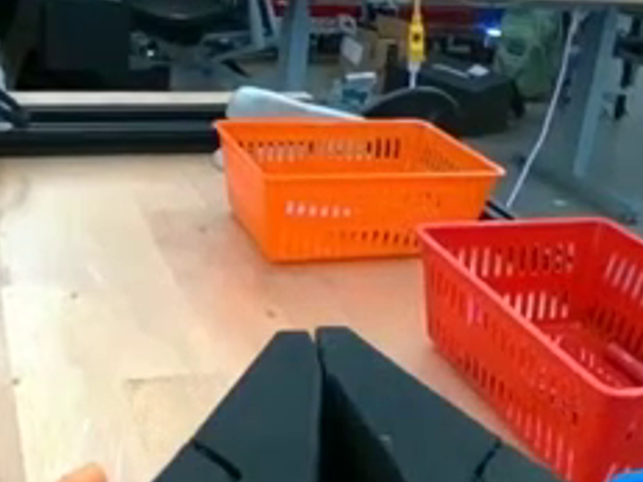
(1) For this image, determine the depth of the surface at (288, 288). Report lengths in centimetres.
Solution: The surface at (288, 288) sits about 49.4 centimetres away.
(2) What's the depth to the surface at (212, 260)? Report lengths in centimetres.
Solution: Approximately 51.7 centimetres.
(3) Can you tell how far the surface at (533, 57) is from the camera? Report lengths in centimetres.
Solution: The surface at (533, 57) sits about 366.5 centimetres away.
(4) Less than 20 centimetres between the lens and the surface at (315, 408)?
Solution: Yes.
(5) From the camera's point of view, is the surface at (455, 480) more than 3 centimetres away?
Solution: Yes.
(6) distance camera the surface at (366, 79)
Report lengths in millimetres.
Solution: It's 3881 millimetres away.
